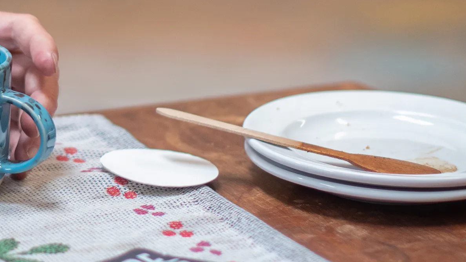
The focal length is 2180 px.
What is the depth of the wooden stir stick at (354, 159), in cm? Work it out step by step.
Endpoints: (156, 112), (436, 174)
Actual size ≈ 16.7 cm
Size in pixels = √((436 − 156)² + (174 − 112)²) = 287 px
Distance = focal length × actual size / size in pixels = 2180 × 16.7 / 287 = 126.9 cm
